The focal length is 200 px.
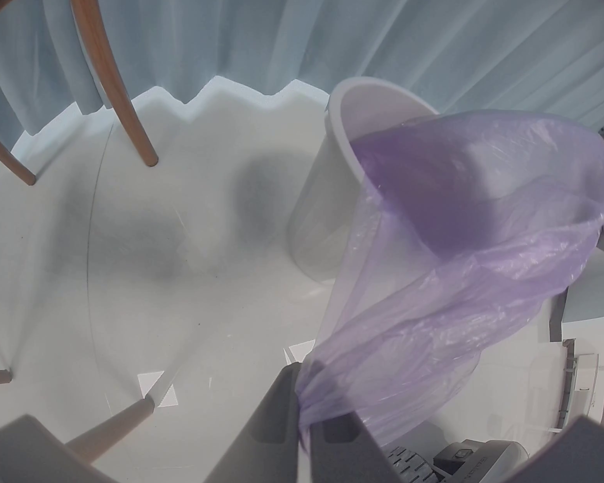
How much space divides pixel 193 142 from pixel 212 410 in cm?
48.5

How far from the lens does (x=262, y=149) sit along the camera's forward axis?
400mm

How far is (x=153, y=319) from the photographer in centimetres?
25.0

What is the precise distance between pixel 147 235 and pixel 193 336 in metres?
0.183

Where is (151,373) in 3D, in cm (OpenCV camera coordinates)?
(-22.9, 19.5, 22.1)

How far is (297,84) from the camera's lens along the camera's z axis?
48.7 centimetres

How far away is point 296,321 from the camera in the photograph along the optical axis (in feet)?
1.023

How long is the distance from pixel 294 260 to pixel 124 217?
312mm

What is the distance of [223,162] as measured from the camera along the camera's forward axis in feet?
1.201

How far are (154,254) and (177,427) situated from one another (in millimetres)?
281

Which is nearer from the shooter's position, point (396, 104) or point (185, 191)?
point (396, 104)

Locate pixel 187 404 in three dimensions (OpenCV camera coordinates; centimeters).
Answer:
(-17.4, 24.3, 22.0)

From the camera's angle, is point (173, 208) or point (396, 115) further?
point (173, 208)

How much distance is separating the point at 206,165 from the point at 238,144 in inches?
3.28

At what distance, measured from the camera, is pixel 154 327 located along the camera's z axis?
246 mm

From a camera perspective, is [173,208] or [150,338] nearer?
[150,338]

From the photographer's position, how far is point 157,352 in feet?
0.770

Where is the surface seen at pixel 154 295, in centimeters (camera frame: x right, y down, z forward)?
(-23.0, 7.9, 26.2)

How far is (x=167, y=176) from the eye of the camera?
325mm

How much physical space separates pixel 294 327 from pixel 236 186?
268mm

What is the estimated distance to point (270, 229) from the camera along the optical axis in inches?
13.77
